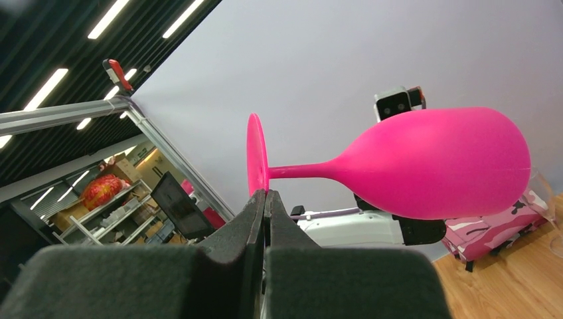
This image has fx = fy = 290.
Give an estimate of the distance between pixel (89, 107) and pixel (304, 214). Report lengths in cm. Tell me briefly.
The estimated distance from pixel (304, 214) to pixel (89, 107) is 57 cm.
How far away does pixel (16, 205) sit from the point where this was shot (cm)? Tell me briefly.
Looking through the camera, pixel (16, 205) is about 368 cm away.
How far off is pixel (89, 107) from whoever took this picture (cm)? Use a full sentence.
The distance between the camera and pixel (89, 107) comes out to 68 cm.
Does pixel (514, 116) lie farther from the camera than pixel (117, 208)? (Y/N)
N
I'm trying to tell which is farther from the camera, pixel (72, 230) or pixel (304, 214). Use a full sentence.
Of pixel (72, 230) and pixel (304, 214), the one farther from the camera is pixel (72, 230).
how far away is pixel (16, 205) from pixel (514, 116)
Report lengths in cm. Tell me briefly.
Between pixel (514, 116) and pixel (16, 205), the distance is 505 cm.
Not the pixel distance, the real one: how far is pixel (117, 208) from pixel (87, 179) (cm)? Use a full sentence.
In the real scene, pixel (117, 208) and pixel (87, 179) are separated by 65 cm, point to point.
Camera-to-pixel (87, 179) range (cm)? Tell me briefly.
Looking through the camera, pixel (87, 179) is about 431 cm away.
